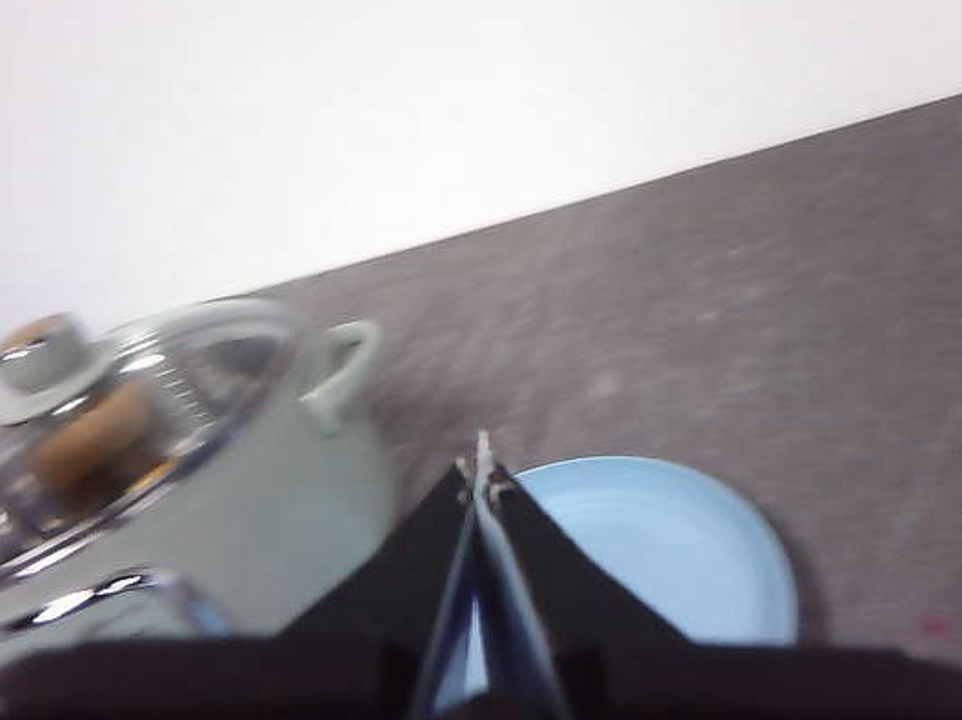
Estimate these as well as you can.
The lid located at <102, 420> stays where it is. Does the light-blue plate located at <675, 535> need to move up or down in the image to get there?
Up.
To bring the lid to the light-blue plate located at <675, 535>, should the robot move it toward the left or the right side of the image?
Right.
